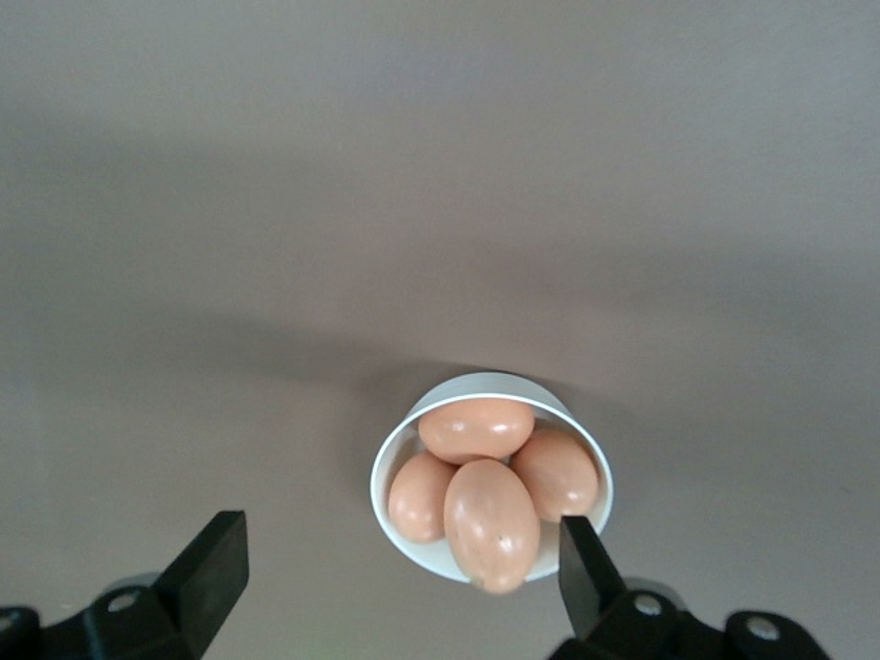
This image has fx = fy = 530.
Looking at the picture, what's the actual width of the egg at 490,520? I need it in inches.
1.7

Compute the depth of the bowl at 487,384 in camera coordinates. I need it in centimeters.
25.9

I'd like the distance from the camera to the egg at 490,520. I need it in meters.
0.237

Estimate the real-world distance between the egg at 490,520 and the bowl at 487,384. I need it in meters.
0.063

